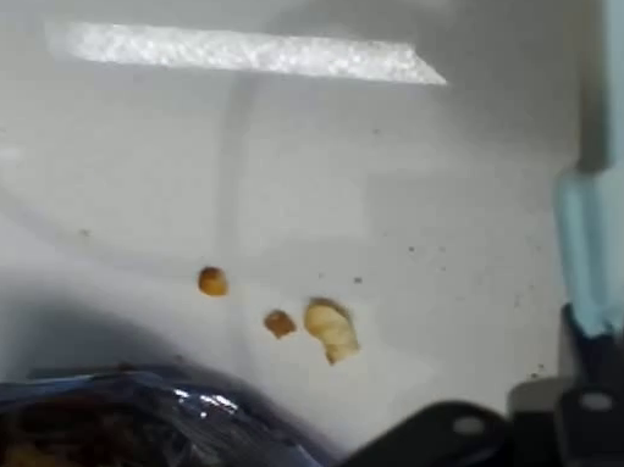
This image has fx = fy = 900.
Input: In this picture, how far from the camera is pixel 285,434? A rough figure will do.
Output: about 26 cm
Input: From where this photo was taken, how far away is pixel 117,3? A rough figure will do.
Output: about 21 cm
Input: Report the depth value at pixel 428,352. A rough figure will do.
Output: about 24 cm
